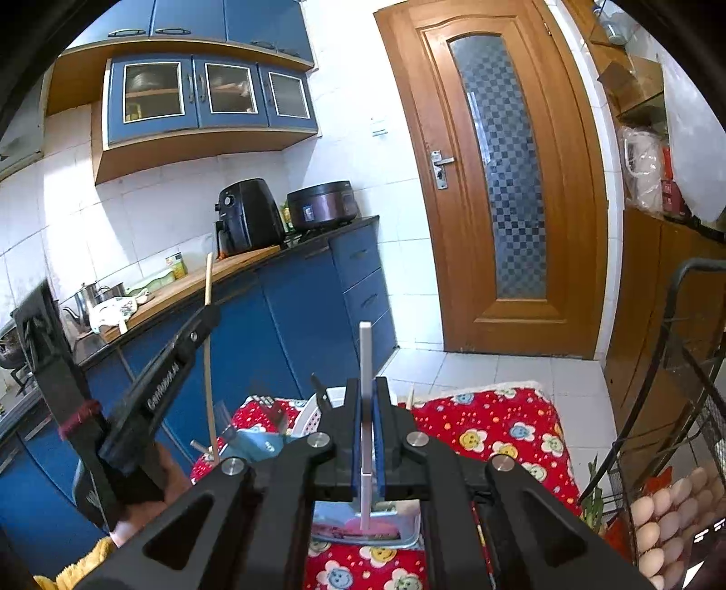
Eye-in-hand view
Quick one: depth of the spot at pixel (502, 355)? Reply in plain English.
That's 135.3 cm.

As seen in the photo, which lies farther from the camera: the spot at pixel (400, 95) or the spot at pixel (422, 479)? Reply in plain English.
The farther one is the spot at pixel (400, 95).

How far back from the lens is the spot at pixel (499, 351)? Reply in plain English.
134.4 cm, roughly.

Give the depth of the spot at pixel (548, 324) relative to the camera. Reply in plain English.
114.8 cm.

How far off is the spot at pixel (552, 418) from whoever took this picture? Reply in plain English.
Estimated at 32.7 cm.

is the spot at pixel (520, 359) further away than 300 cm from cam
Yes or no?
no

